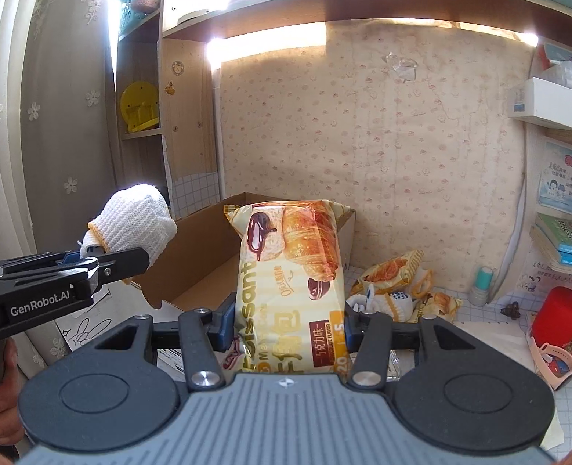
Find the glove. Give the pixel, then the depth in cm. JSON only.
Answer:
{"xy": [136, 225], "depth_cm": 18.4}

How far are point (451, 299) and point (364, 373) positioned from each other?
0.35 meters

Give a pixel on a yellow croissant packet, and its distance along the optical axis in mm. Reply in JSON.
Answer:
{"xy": [290, 273], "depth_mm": 114}

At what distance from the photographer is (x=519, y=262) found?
12.02 inches

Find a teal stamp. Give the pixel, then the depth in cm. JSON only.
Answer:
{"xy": [483, 288], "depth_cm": 35.0}

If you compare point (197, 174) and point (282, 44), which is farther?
point (197, 174)

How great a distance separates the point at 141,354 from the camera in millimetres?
61

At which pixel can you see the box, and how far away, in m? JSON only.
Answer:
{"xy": [206, 251], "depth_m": 0.457}

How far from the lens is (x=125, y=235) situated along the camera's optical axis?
0.18m

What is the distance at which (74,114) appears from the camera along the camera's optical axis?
38.3cm

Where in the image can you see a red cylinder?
(555,314)

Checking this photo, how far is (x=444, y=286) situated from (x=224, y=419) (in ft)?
1.55

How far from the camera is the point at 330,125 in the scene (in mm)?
418

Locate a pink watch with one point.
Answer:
(547, 358)

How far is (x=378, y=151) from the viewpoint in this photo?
15.47 inches

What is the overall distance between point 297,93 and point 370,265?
1.086 feet

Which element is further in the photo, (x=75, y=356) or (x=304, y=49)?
(x=304, y=49)

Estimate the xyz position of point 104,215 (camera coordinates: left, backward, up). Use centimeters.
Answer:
(13.9, -17.7, 1.3)

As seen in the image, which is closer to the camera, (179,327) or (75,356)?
(75,356)

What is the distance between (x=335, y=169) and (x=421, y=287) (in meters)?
0.23

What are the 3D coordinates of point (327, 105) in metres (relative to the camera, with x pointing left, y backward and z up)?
(-0.067, -0.409, 0.206)

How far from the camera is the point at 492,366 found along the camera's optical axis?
50 mm

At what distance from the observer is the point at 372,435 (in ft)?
0.13
